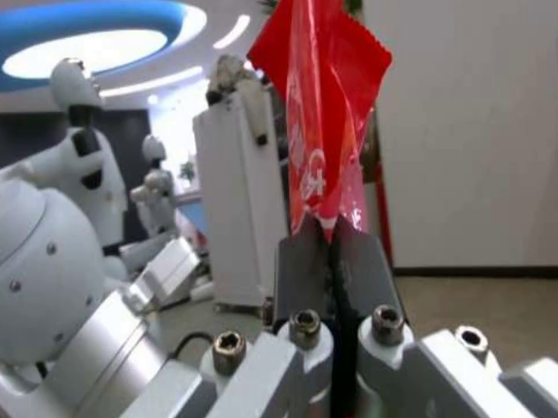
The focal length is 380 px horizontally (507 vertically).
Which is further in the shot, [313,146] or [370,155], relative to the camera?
[370,155]

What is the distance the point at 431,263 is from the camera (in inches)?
81.02

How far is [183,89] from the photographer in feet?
18.727

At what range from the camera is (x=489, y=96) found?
1.808 meters

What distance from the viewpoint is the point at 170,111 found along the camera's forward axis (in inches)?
224.60

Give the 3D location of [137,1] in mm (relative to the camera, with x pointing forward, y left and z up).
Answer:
(4424, 1615, 1787)

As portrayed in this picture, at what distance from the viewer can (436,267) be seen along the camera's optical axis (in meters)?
2.052

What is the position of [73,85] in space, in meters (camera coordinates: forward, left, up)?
(1.532, 0.816, 0.369)

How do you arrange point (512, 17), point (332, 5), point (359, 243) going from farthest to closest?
point (512, 17)
point (332, 5)
point (359, 243)

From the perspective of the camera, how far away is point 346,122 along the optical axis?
0.475ft

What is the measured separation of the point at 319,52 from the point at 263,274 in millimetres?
1954

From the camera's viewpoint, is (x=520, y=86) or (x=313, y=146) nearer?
(x=313, y=146)

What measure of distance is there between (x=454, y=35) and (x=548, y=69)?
0.434 metres

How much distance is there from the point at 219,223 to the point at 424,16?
4.614 feet

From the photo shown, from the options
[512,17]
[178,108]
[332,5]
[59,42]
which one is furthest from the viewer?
[178,108]

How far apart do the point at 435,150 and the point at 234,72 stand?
1.147 meters

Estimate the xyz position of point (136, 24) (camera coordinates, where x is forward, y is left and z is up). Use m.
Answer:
(4.567, 1.688, 1.642)

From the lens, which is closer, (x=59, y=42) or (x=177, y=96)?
(x=59, y=42)

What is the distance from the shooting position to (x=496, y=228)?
72.54 inches

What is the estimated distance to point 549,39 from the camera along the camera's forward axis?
5.346ft

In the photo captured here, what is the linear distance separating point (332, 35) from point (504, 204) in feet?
6.488

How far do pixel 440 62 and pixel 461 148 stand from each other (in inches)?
13.87

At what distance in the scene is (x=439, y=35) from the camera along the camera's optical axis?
193.5cm
